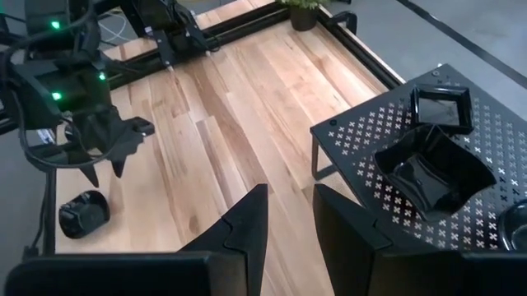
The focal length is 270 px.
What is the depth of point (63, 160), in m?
0.379
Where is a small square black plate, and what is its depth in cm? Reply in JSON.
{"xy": [441, 104], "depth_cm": 33.4}
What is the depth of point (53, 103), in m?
0.313
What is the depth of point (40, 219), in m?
0.512
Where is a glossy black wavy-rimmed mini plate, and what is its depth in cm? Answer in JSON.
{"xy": [438, 175], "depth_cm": 29.7}
